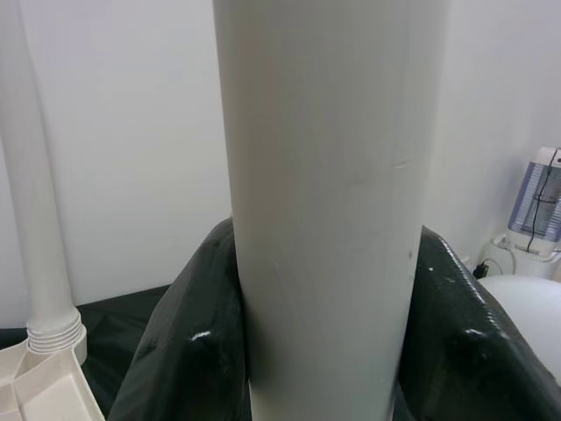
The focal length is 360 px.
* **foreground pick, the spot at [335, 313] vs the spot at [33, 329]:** the spot at [335, 313]
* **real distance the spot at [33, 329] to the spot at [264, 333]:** 15.9 in
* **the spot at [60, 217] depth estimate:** 15.4 in
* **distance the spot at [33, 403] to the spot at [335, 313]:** 15.5 in
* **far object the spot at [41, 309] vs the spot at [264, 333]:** the spot at [41, 309]
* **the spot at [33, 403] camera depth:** 12.8 in
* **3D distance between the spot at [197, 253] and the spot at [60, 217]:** 15.6 in
